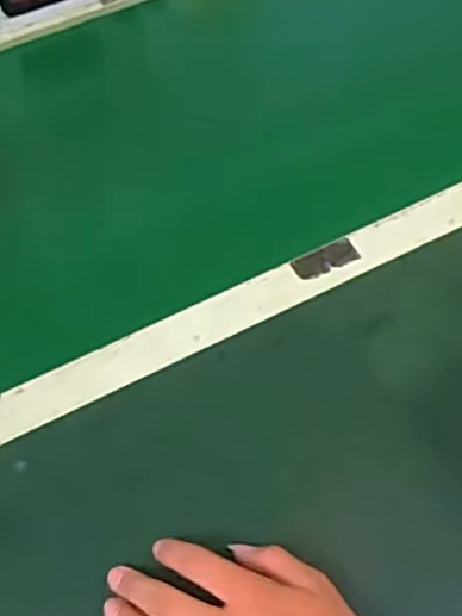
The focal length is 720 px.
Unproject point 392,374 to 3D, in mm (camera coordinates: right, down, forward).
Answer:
(116, 48, 518)

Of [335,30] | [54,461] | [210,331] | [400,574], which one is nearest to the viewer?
[400,574]

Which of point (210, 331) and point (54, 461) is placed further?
point (210, 331)

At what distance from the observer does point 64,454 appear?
489mm

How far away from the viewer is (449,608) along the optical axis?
1.383 ft

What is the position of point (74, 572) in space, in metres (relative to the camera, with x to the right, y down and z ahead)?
(-0.098, 0.165, 0.447)

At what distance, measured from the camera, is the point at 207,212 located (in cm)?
64.2

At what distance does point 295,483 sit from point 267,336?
0.370 feet

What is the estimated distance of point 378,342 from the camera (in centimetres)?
53.1

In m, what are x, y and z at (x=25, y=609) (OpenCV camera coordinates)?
(-0.125, 0.184, 0.435)

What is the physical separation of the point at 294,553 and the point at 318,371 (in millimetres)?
133

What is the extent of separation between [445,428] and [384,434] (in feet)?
0.140

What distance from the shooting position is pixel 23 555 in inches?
17.78

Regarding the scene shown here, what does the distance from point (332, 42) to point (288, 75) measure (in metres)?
0.061

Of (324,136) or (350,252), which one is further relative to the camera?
(324,136)

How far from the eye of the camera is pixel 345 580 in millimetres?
435

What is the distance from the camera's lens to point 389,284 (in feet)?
1.826

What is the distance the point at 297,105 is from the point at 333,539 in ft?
1.750

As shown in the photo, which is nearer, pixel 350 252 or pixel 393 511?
pixel 393 511

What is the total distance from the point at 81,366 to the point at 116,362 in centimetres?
2.5

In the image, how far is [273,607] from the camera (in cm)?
39.8

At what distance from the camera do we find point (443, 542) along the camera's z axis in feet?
1.468

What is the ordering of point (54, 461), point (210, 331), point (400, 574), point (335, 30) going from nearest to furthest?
1. point (400, 574)
2. point (54, 461)
3. point (210, 331)
4. point (335, 30)
